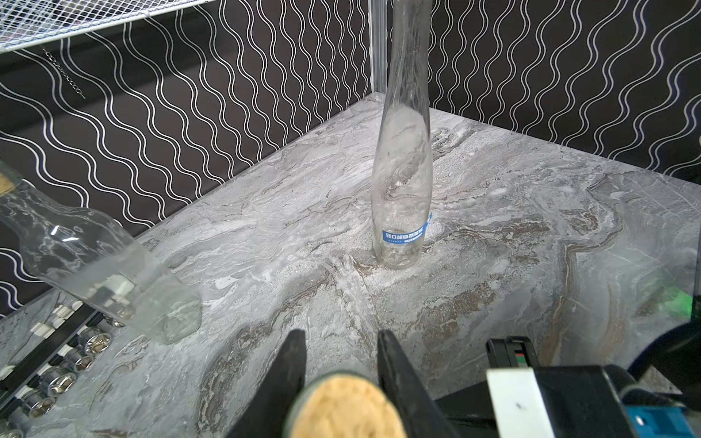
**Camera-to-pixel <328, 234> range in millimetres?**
433 mm

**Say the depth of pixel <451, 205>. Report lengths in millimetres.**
445 mm

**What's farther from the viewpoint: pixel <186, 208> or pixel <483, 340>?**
Pixel <186, 208>

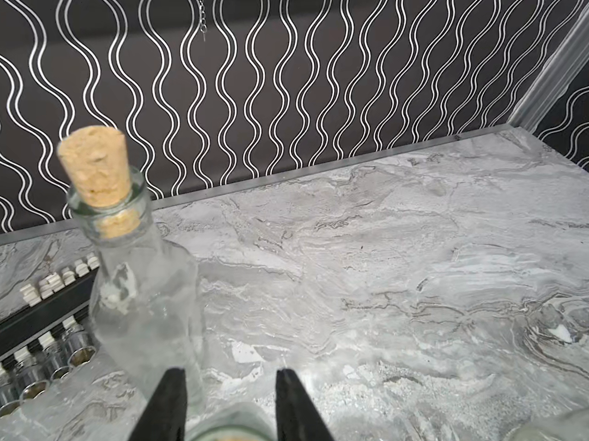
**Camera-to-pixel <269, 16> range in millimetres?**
370 mm

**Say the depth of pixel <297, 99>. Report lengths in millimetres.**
468 mm

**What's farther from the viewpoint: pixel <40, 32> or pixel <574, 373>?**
Pixel <574, 373>

